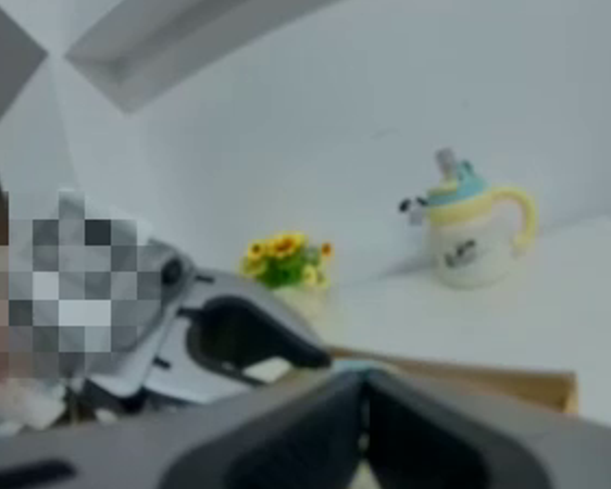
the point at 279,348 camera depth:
227 millimeters
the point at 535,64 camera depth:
451 millimeters
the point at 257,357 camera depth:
236 millimeters
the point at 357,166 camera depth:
617 millimeters
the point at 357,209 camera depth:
643 millimeters
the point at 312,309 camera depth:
596 millimeters
